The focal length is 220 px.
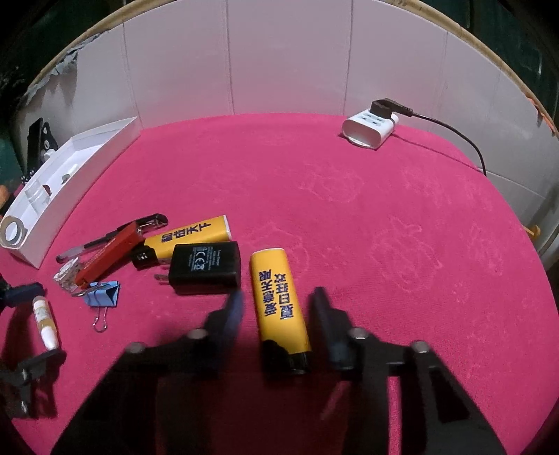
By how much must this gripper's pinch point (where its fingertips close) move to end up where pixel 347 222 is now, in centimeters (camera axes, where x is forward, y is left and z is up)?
(3.2, -5.3, 4.6)

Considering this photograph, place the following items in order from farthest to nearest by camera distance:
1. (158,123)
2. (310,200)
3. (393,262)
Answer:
(158,123)
(310,200)
(393,262)

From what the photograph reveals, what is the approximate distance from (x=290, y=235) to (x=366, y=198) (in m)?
0.080

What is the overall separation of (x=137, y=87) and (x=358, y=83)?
39.7cm

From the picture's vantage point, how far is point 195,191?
0.192 m

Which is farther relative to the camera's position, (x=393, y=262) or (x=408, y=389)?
(x=393, y=262)

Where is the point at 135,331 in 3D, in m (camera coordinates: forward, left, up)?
(0.107, 0.092, -0.062)

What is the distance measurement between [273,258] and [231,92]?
0.318m

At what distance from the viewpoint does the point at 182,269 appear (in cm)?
11.5

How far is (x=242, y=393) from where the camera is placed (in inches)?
3.48

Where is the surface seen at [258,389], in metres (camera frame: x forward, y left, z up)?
(0.090, 0.010, -0.079)

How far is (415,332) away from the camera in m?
0.101

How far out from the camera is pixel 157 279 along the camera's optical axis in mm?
127

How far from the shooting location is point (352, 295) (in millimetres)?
122

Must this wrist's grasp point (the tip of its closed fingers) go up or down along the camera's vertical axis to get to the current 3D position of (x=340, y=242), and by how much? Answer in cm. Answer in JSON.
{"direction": "up", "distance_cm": 3.1}

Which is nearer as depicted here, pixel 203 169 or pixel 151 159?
pixel 203 169

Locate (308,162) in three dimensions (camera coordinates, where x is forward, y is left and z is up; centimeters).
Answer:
(21.7, -3.3, 7.7)

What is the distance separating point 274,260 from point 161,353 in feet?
0.267

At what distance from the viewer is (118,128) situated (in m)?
0.297

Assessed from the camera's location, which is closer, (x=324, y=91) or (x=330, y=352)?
(x=330, y=352)

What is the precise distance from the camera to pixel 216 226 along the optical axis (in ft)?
0.478

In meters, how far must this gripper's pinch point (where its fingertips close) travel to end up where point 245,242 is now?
0.046

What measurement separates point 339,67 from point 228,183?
0.902ft

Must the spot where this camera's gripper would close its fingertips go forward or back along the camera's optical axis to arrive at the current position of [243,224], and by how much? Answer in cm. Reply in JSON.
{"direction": "forward", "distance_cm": 3.4}

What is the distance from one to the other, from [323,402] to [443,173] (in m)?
0.289

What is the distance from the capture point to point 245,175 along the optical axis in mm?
206

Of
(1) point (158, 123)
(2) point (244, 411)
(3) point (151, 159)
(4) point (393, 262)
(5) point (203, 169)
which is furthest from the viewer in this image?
(1) point (158, 123)
